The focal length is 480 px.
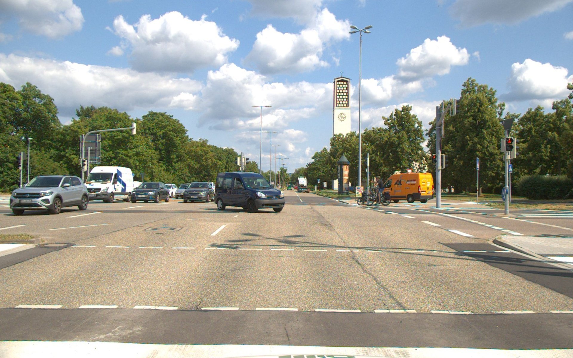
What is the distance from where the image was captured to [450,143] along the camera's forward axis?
213 feet

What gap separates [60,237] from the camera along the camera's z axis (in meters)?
11.8

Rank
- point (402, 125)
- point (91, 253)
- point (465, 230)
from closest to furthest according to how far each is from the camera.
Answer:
point (91, 253) < point (465, 230) < point (402, 125)

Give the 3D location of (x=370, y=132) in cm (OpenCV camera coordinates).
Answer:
(1058, -556, 6440)

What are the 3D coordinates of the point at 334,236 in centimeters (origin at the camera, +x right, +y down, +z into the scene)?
(116, 152, 1276)

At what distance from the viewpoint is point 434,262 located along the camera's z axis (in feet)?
29.1

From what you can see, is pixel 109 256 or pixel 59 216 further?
pixel 59 216

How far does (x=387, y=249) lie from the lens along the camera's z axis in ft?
34.4

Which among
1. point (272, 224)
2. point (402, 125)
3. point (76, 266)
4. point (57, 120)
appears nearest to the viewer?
point (76, 266)

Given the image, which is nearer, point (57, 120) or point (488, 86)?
point (488, 86)

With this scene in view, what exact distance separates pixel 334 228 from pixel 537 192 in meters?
33.6

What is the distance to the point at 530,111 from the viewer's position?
59039mm

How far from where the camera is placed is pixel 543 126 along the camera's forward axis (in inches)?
1975

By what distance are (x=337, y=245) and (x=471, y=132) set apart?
48.6 metres

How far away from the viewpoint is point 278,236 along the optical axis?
1251 centimetres

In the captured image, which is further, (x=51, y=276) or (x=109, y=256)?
(x=109, y=256)

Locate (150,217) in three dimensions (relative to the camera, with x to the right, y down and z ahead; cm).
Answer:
(-536, 149, 1840)

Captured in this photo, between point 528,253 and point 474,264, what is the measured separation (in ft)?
7.07

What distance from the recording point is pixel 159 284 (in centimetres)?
684

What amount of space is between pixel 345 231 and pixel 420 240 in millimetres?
2527

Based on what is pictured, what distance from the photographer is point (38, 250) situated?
380 inches

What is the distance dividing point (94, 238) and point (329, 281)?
6955mm

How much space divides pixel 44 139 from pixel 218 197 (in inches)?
2002
